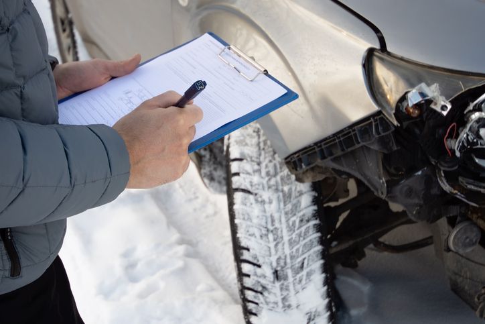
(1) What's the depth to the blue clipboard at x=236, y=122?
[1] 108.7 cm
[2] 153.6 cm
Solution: [1] 108.7 cm
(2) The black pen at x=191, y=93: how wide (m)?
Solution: 0.013 m.
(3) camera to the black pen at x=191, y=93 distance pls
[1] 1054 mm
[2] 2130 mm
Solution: [1] 1054 mm
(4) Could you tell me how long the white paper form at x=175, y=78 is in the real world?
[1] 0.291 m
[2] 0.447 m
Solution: [1] 0.291 m
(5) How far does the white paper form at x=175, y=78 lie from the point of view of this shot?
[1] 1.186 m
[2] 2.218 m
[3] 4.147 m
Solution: [1] 1.186 m
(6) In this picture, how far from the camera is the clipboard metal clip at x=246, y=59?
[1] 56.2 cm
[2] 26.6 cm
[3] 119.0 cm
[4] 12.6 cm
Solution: [3] 119.0 cm
